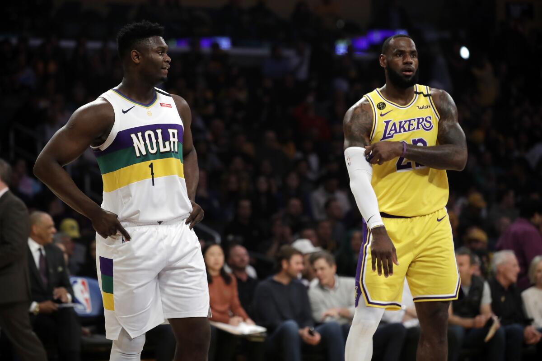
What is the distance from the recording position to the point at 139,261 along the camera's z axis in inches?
321

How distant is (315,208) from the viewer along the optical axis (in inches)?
959

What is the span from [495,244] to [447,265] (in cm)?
1387

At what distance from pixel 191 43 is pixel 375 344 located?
46.9 ft

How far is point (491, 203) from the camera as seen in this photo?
26687 millimetres

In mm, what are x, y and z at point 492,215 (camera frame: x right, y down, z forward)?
(3435, 537, 24687)

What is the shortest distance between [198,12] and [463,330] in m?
16.3

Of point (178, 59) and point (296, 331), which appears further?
point (178, 59)

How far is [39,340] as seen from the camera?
1364 centimetres

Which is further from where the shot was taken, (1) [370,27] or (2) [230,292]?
(1) [370,27]

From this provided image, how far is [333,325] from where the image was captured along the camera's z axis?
51.0 ft

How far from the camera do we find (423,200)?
31.5ft

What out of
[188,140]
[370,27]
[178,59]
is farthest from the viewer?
[370,27]

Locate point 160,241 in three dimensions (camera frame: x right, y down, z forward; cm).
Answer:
(-57, 31, 820)

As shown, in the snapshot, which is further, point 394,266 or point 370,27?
point 370,27

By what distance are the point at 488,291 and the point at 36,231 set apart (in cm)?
506

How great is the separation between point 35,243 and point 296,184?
960cm

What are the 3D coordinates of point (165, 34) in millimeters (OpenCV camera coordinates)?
(-1949, -2721, 29500)

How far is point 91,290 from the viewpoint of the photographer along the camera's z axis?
52.9 ft

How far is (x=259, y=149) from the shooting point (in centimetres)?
2597

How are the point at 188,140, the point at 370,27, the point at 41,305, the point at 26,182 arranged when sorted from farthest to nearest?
1. the point at 370,27
2. the point at 26,182
3. the point at 41,305
4. the point at 188,140

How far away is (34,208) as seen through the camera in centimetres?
1956

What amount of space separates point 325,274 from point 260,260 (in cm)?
402
